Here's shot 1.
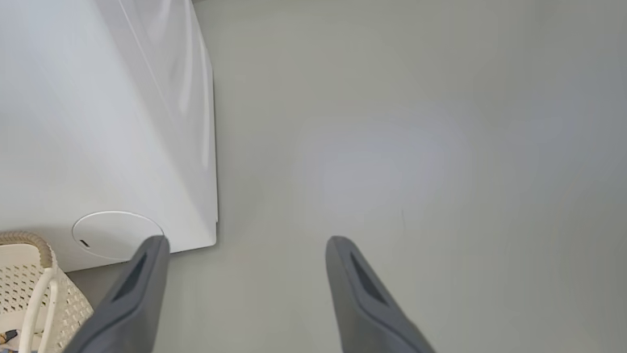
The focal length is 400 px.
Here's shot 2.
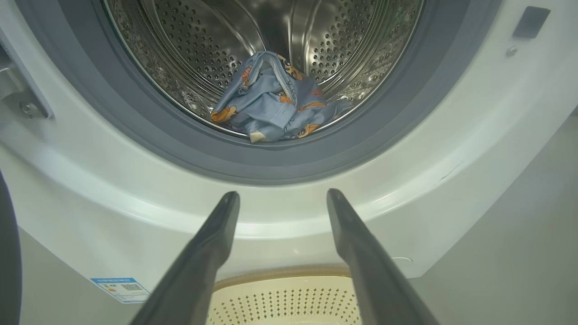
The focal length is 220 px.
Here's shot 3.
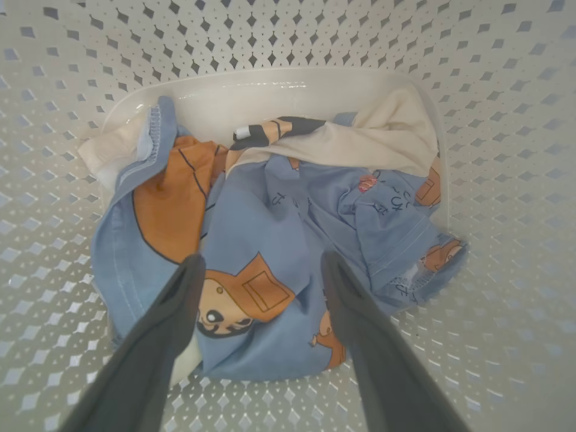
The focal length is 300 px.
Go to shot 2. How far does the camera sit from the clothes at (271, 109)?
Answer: roughly 26.6 cm
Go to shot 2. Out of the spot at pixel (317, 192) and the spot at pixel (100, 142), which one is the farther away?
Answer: the spot at pixel (317, 192)
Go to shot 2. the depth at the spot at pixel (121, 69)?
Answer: roughly 19.5 cm
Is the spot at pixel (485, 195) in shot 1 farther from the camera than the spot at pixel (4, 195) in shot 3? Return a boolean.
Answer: true
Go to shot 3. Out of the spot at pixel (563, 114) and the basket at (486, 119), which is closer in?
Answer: the spot at pixel (563, 114)
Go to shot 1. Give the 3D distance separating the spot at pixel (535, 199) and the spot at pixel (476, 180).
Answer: roughly 6.8 cm
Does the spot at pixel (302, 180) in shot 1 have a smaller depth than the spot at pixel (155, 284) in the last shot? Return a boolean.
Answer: false
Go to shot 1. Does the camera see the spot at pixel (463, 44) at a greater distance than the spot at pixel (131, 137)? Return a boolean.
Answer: true
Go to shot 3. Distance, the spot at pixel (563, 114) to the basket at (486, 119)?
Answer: roughly 4.2 cm
